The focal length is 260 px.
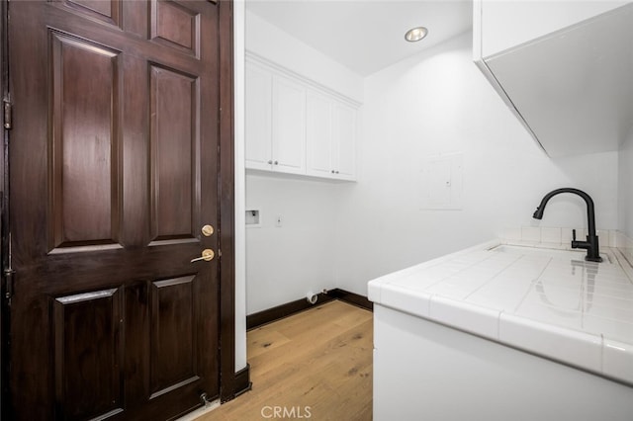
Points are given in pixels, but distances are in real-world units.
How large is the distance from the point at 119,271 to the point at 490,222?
7.68 ft

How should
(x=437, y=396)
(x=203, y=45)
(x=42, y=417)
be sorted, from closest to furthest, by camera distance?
(x=437, y=396)
(x=42, y=417)
(x=203, y=45)

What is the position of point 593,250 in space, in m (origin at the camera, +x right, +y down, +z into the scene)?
(1.28, 0.19, 1.22)

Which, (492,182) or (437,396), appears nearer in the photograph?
(437,396)

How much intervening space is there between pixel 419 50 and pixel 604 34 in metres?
2.27

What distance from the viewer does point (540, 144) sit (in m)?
1.36

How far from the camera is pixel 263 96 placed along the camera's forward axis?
2057 millimetres

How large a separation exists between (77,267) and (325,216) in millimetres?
2258

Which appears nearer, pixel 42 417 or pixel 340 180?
pixel 42 417

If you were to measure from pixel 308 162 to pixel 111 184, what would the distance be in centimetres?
152

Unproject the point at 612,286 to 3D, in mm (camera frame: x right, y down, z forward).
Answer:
(819, 209, 727)

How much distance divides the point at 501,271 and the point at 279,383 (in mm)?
1403

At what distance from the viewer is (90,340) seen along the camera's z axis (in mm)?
1085

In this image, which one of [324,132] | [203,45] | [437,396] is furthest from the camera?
[324,132]

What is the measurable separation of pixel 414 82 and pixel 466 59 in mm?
435

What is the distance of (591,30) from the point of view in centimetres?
45

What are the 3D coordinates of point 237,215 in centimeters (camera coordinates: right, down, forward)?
(-45, 3, 150)

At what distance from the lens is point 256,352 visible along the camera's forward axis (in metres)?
1.95

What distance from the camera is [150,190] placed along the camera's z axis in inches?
47.8

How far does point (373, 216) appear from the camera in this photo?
2.76m

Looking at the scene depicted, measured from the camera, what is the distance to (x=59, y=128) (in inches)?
40.1

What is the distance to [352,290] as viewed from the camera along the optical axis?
2.94 metres

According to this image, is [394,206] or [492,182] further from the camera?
[394,206]
